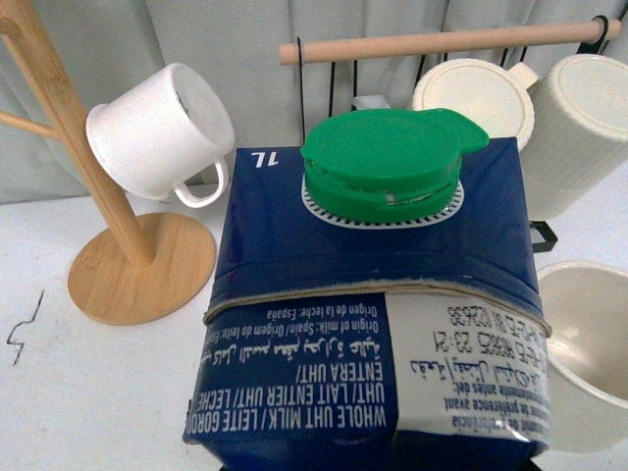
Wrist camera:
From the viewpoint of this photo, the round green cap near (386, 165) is 7.3 cm away.
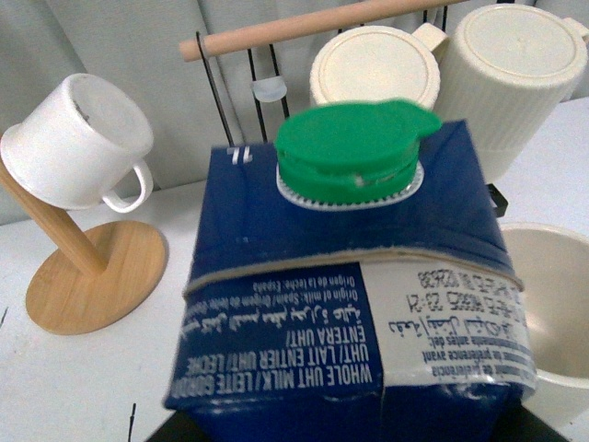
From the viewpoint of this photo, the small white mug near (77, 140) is 21.9 cm away.
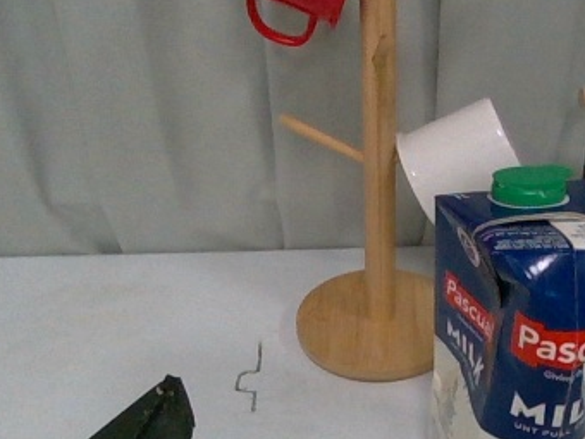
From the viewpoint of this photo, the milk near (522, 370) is 24.4 cm away.
